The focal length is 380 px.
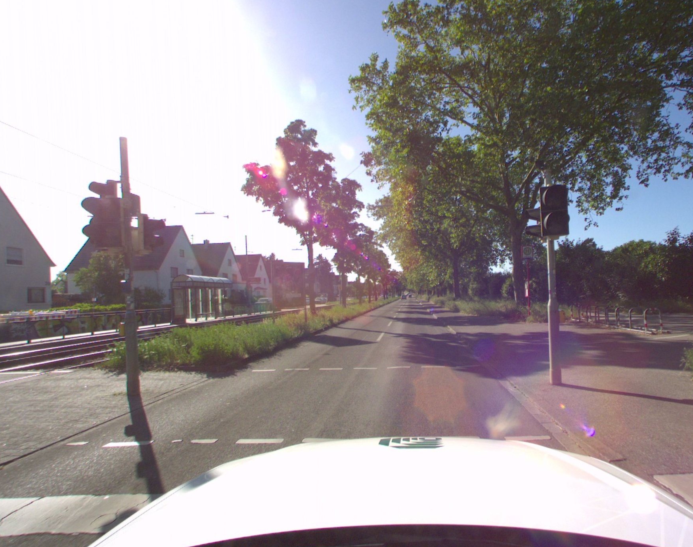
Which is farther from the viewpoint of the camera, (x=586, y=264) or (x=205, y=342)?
(x=586, y=264)

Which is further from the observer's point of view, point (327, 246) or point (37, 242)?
point (37, 242)

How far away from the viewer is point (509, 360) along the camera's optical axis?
7.74 meters

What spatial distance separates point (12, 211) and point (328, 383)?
38.3 meters

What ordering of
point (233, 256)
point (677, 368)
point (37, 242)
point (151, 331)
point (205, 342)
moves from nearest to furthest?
point (677, 368), point (205, 342), point (151, 331), point (37, 242), point (233, 256)

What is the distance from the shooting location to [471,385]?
5.97 metres

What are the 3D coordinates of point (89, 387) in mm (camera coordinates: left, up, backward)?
(4297, -1941, -7279)

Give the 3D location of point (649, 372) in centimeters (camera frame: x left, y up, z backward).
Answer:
(-489, -157, -545)

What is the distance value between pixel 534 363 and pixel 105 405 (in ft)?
23.7

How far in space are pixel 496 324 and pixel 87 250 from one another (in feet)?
181

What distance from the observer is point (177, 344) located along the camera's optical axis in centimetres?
951

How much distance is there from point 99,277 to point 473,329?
42.3 m

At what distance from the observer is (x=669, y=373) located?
5.28 m

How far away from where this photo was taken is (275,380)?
23.3 ft

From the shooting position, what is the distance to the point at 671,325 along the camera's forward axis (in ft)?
33.4

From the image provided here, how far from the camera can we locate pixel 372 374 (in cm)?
729

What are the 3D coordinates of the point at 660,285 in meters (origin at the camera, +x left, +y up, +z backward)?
(-13.96, -0.50, -15.12)

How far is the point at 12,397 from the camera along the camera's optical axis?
6.68 m

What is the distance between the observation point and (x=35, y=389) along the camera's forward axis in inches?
284

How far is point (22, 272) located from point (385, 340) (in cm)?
3504

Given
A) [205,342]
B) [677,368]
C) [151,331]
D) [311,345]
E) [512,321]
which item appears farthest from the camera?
[151,331]

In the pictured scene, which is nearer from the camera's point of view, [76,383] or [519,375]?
[519,375]

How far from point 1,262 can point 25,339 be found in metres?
22.2
